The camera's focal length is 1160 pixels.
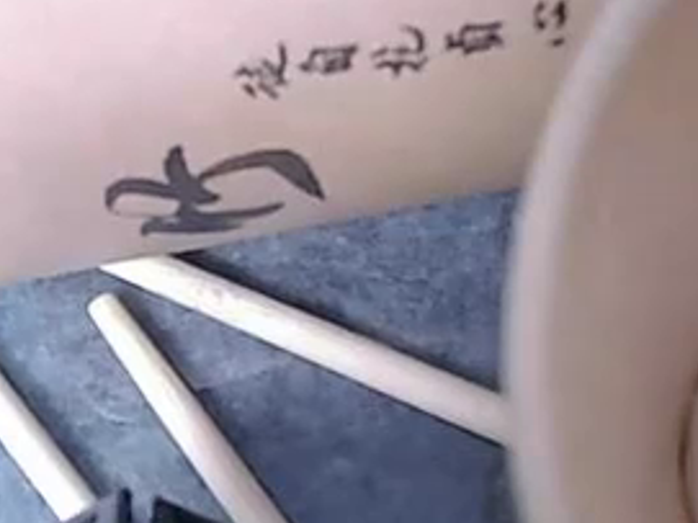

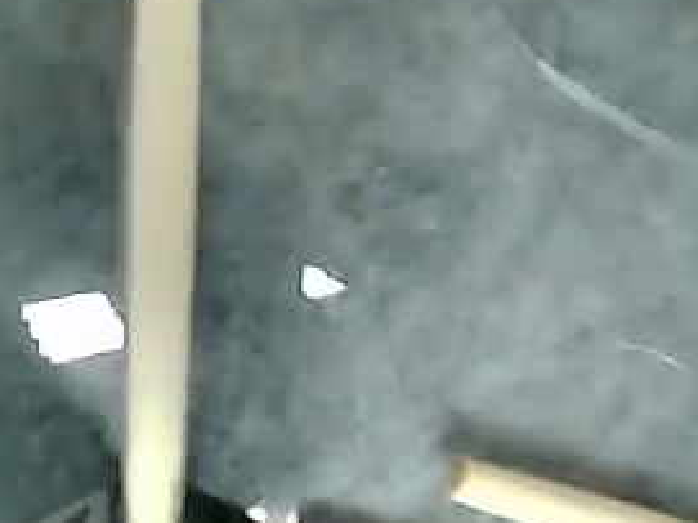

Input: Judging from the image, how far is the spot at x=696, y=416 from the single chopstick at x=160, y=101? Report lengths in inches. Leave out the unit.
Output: 2.5
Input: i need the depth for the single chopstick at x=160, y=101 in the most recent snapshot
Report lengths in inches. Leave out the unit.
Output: 3.6
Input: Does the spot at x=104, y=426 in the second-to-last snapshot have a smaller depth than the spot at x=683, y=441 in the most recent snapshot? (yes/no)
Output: No
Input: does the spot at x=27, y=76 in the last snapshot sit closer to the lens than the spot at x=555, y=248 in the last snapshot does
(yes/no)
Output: Yes
